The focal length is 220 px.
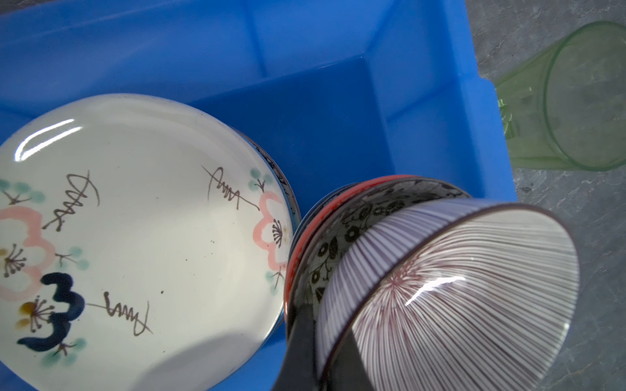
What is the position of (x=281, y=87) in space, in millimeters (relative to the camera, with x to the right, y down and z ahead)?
(-31, -86, 196)

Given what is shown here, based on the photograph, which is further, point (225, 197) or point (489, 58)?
point (489, 58)

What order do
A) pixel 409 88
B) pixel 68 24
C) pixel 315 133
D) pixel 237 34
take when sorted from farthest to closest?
pixel 315 133 > pixel 409 88 > pixel 237 34 > pixel 68 24

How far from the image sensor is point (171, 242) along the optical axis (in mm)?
164

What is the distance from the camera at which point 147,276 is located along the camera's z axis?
0.162 metres

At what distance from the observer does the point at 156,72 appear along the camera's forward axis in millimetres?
139

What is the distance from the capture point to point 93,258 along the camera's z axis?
0.155m

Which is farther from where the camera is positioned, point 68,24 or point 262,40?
point 262,40

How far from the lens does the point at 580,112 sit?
0.435 ft

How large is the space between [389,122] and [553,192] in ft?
0.676

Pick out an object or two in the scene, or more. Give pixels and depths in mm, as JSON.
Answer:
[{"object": "bin", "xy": [322, 101], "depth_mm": 201}, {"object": "plate", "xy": [152, 220], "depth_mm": 161}, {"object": "striped bowl", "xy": [457, 287], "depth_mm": 125}]

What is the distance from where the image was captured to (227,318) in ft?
0.553

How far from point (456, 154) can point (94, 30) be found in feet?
0.627

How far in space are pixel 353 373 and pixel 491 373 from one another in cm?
9.9

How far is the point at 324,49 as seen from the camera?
0.565 ft

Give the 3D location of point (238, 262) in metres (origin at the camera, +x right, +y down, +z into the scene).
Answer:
(-0.060, 0.051, 0.170)

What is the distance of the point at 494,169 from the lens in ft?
0.394

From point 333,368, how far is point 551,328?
4.41 inches
